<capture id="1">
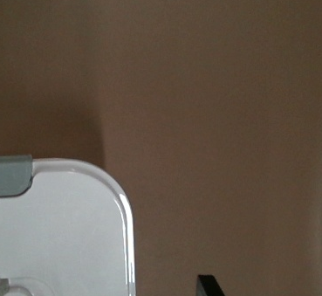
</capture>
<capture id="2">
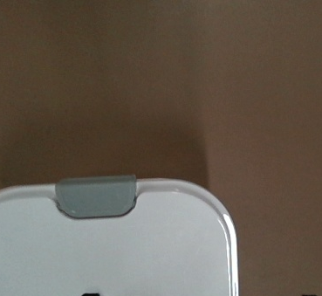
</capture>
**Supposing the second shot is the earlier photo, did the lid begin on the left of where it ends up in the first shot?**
No.

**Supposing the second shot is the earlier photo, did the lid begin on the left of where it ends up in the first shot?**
No.

